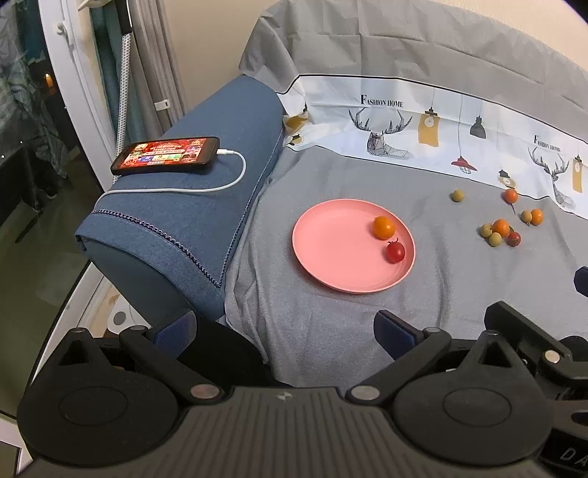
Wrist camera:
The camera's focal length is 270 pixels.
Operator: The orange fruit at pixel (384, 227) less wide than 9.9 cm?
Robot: Yes.
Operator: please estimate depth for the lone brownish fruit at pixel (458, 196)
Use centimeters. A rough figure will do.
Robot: Roughly 51 cm from the viewpoint.
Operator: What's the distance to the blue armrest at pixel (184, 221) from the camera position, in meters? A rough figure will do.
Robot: 0.31 m, roughly.
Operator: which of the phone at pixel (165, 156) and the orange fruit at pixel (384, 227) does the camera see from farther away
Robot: It's the orange fruit.
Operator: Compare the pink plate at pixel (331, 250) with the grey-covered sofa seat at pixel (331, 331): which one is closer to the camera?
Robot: The grey-covered sofa seat is nearer.
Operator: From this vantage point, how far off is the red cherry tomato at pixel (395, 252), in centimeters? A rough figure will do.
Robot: Maybe 41 cm.
